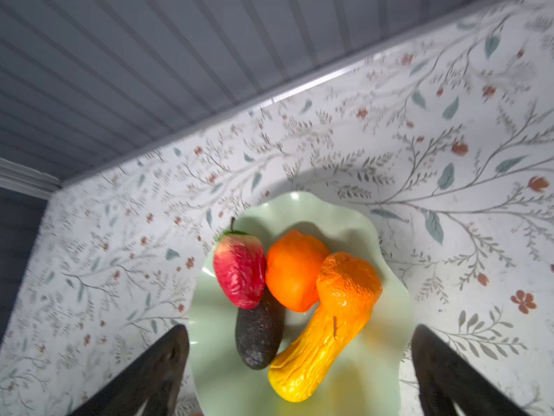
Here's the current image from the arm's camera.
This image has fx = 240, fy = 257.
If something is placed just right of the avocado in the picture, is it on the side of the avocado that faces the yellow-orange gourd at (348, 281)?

yes

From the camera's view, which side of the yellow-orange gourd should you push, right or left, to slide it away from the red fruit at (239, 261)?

left

